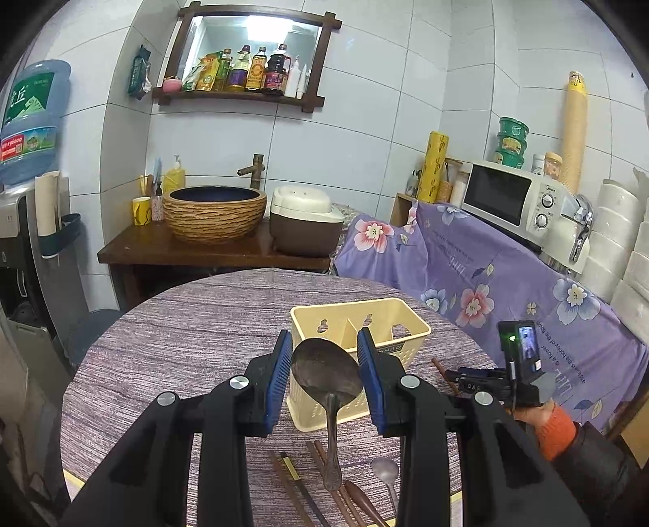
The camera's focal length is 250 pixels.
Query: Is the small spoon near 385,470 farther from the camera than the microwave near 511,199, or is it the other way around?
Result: the microwave
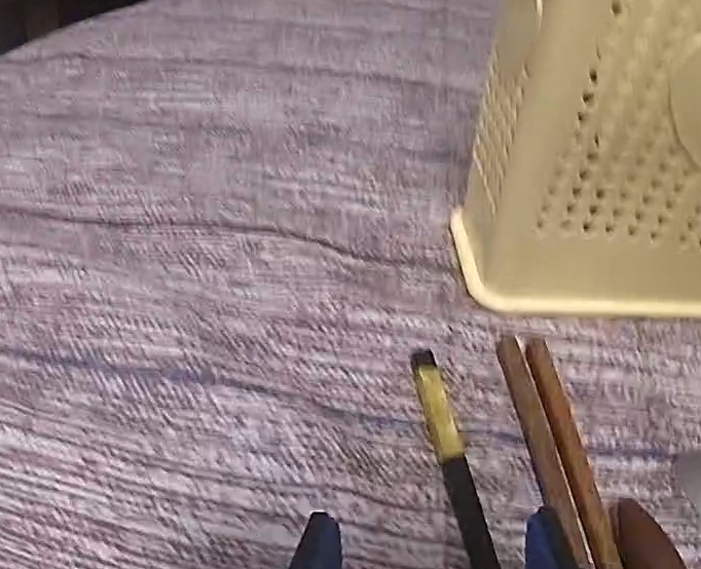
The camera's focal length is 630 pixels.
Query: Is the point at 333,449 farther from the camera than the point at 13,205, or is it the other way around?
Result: the point at 13,205
